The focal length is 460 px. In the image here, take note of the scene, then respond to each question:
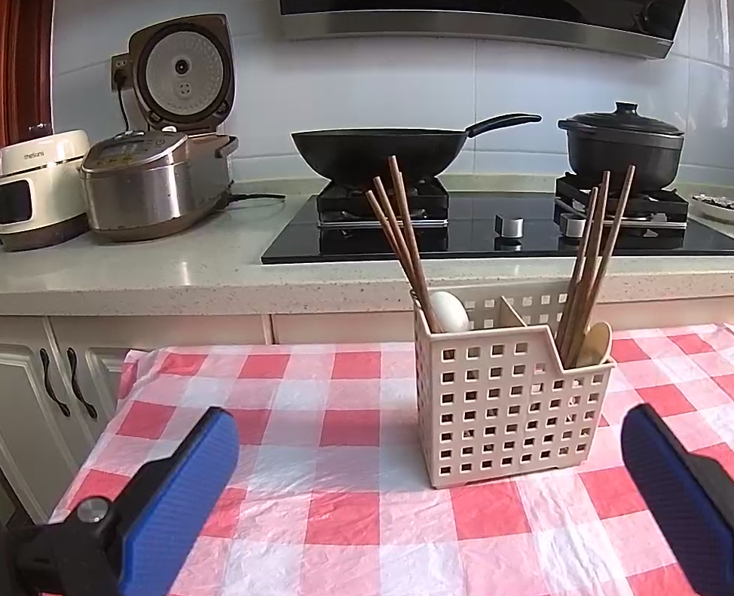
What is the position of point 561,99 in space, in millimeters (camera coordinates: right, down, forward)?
(467, -490, 994)

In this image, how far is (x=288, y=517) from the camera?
1.118ft

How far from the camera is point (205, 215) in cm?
86.4

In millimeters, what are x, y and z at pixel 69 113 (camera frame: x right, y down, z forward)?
(-863, -501, 1047)

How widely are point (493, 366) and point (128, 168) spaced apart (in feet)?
2.261

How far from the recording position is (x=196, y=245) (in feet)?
2.387

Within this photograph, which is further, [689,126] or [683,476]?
[689,126]

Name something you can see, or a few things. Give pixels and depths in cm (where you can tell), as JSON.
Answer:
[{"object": "wok", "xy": [380, 151]}, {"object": "lidded black pot", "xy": [625, 144], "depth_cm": 67.4}, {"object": "white spoon", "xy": [449, 310], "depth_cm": 36.3}, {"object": "black hob", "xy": [508, 238], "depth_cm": 66.8}, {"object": "beige perforated utensil basket", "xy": [508, 411], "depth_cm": 33.2}, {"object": "pale spoon", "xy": [594, 343], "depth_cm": 32.8}]

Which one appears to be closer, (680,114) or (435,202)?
(435,202)

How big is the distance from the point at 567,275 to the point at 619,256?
0.129 meters

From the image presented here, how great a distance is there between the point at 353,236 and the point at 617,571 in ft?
1.863

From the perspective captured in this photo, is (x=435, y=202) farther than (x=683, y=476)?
Yes

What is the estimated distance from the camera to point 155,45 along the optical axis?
864mm

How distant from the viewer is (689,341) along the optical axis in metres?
0.532

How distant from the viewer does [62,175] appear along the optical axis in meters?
0.787

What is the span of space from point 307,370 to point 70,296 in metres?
0.371

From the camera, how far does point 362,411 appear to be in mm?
470

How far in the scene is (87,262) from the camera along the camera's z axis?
27.07 inches
